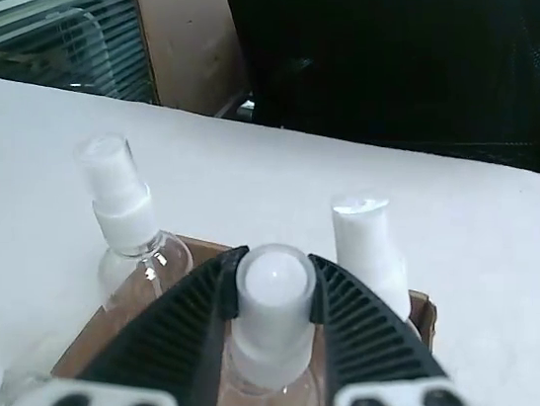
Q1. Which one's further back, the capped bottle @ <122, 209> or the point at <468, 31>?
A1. point at <468, 31>

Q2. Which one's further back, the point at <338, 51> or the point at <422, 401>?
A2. point at <338, 51>

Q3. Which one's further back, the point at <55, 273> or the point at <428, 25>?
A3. point at <428, 25>

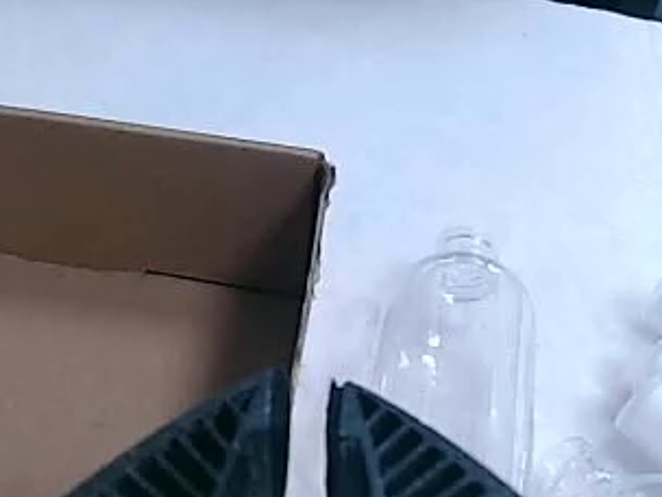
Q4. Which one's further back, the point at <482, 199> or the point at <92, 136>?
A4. point at <482, 199>

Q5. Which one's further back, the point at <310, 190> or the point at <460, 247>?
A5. point at <460, 247>

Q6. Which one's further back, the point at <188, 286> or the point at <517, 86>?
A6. point at <517, 86>

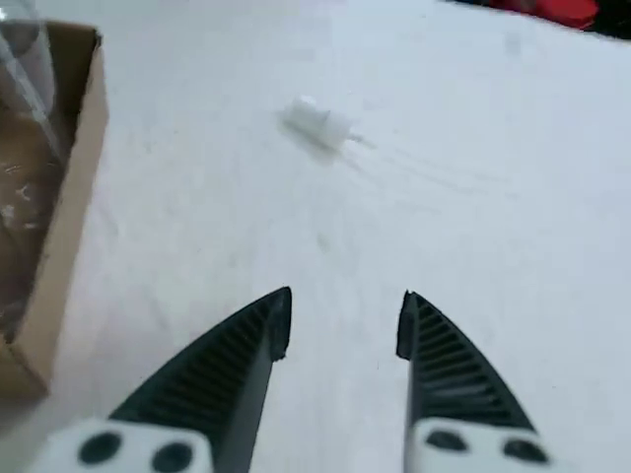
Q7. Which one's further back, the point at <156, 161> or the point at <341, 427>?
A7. point at <156, 161>

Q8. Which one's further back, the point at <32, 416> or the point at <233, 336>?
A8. point at <32, 416>

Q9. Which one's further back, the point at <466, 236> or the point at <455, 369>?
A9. point at <466, 236>

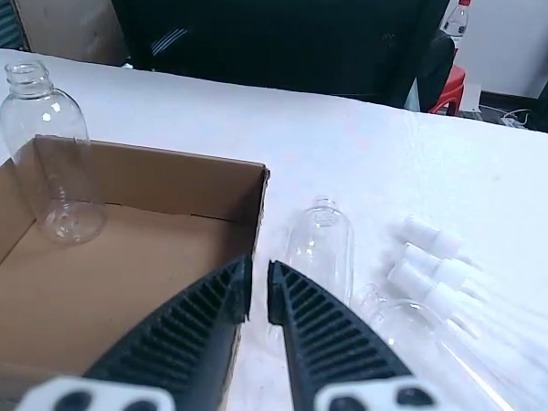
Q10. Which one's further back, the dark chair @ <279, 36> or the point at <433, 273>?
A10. dark chair @ <279, 36>

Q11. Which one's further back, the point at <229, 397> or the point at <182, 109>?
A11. point at <182, 109>

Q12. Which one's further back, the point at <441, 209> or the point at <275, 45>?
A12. point at <275, 45>

